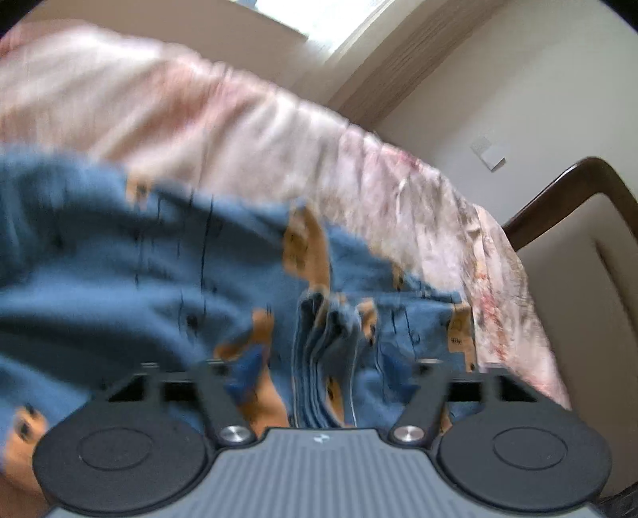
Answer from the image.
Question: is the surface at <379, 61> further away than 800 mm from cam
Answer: Yes.

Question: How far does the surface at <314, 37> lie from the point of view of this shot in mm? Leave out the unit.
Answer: 1098

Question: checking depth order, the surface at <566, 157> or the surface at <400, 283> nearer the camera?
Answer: surface at <400, 283>

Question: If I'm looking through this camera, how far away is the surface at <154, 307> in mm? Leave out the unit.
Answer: 121

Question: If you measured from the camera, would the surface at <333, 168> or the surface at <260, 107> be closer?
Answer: surface at <260, 107>

